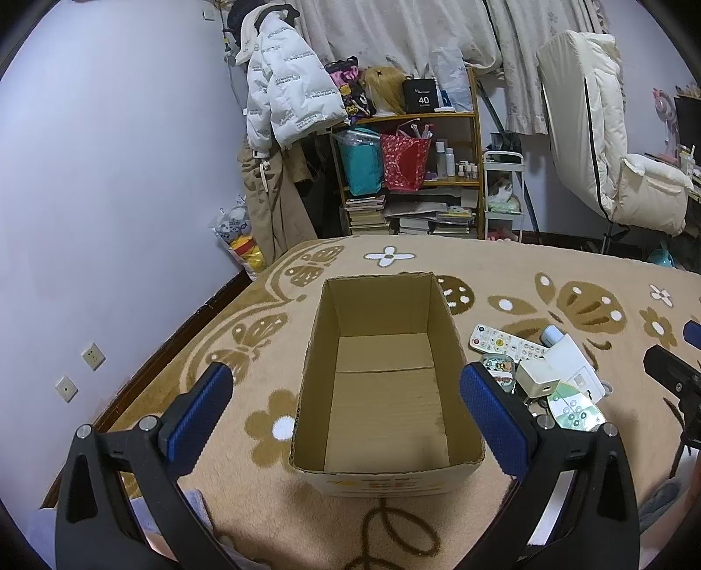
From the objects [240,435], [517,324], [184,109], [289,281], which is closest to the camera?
[240,435]

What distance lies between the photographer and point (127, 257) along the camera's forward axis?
0.844 metres

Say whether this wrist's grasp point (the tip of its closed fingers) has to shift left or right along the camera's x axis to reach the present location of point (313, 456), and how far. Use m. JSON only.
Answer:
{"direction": "left", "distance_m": 0.031}

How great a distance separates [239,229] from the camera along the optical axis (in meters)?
1.249

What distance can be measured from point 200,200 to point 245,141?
0.364m

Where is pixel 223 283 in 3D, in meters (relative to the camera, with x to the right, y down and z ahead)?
(-0.663, -0.018, 1.347)

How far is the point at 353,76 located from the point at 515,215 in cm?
96.5

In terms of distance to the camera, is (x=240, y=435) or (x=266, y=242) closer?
(x=240, y=435)

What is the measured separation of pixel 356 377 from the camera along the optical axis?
1.139ft

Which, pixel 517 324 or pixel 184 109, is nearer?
pixel 517 324

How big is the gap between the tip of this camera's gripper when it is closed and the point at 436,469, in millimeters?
106

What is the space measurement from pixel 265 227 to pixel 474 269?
102.7 centimetres

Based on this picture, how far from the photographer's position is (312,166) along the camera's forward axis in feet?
4.223

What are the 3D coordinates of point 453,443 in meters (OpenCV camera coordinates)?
(0.108, 0.160, 0.226)

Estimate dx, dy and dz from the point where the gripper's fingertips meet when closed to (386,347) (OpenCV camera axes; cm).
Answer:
(5.7, 5.4, 25.5)

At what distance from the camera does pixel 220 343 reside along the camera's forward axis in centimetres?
46.1

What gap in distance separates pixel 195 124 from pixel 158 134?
0.752 feet

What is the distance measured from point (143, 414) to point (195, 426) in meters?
0.433

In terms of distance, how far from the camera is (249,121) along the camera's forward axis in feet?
3.129

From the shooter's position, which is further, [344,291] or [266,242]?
[266,242]

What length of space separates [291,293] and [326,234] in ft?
3.022

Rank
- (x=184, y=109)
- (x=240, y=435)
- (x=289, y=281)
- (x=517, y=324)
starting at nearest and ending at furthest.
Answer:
(x=240, y=435), (x=517, y=324), (x=289, y=281), (x=184, y=109)

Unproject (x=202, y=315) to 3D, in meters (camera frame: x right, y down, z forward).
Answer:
(-0.732, 0.147, 1.222)

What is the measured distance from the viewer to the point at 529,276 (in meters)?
0.454

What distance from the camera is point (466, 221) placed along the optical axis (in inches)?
46.93

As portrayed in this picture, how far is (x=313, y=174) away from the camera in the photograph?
4.326 feet

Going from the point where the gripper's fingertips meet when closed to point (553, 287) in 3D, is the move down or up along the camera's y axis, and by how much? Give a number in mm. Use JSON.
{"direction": "up", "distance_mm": 32}
